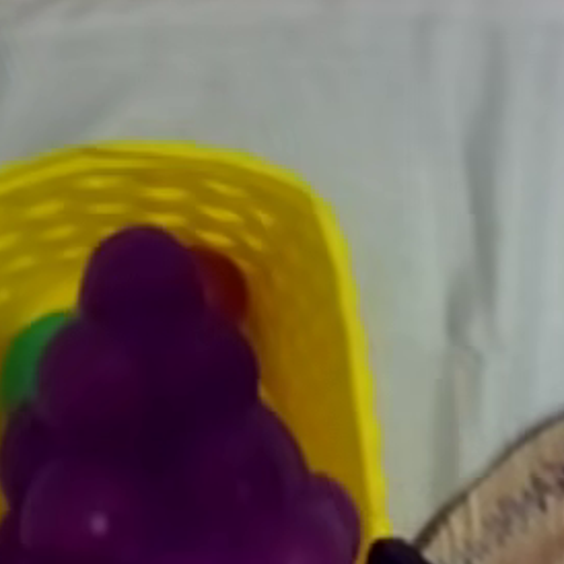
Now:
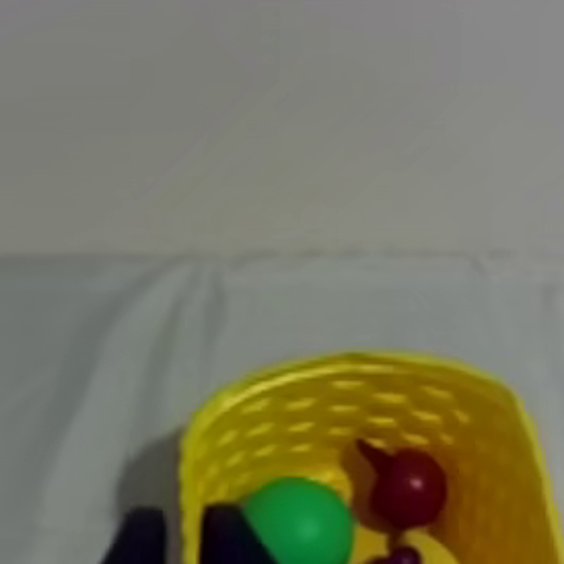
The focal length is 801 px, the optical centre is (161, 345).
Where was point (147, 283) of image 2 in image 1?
out of view
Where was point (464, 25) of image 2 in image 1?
out of view
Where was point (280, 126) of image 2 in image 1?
out of view
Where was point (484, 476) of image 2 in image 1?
[296, 299]
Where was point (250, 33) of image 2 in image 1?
out of view
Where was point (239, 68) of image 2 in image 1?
out of view
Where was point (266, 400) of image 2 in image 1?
out of view
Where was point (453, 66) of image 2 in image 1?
out of view
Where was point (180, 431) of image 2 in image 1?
out of view
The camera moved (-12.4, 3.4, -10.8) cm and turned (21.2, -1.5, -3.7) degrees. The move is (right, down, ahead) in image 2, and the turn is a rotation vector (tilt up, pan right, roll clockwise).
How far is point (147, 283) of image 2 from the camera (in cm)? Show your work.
In image 1: out of view, so can't triangulate
Depth by eye: about 62.6 cm
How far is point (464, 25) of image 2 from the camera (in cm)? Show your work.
In image 1: out of view, so can't triangulate
Depth by eye: about 45.7 cm
